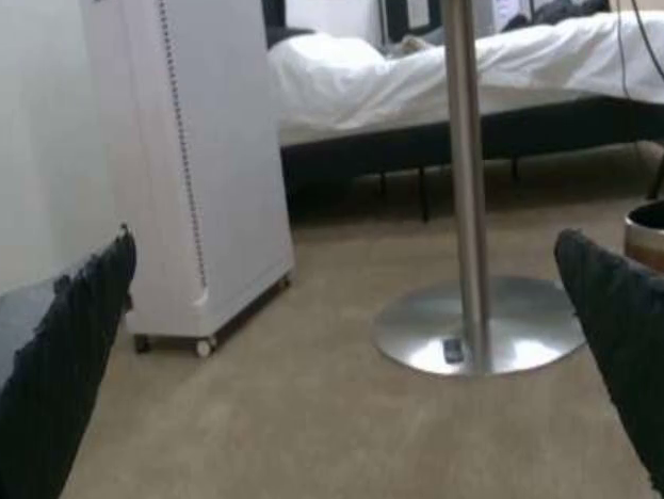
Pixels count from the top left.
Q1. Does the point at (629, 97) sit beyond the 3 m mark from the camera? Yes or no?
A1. No.

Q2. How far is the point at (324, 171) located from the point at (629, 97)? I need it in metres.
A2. Roughly 1.22 m.

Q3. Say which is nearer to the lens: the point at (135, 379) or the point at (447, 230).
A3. The point at (135, 379).

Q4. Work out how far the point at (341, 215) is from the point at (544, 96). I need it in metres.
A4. Roughly 1.01 m.

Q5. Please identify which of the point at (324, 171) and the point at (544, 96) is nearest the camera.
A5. The point at (544, 96).

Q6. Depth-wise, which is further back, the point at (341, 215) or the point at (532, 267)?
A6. The point at (341, 215).

